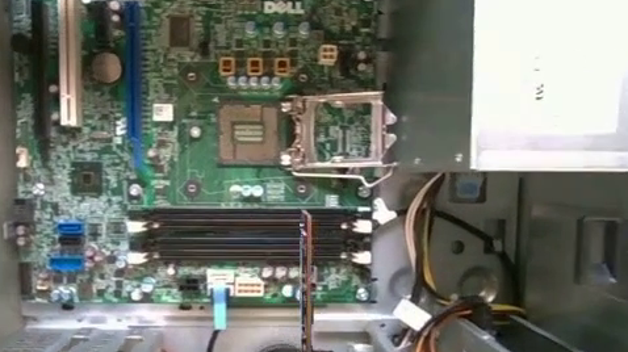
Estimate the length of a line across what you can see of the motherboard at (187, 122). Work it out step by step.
Physical span ≈ 24.4 cm
Edges: (18, 122), (380, 124)
Span in the image = √((380 − 18)² + (124 − 122)²) = 362 px
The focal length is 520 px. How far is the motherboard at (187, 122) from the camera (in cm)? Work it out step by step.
Distance = focal length × physical span ÷ span in the image = 520 × 24.4 ÷ 362 = 35.0 cm
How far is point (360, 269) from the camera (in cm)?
36.5
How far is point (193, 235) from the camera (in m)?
0.36
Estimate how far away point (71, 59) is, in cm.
33.5
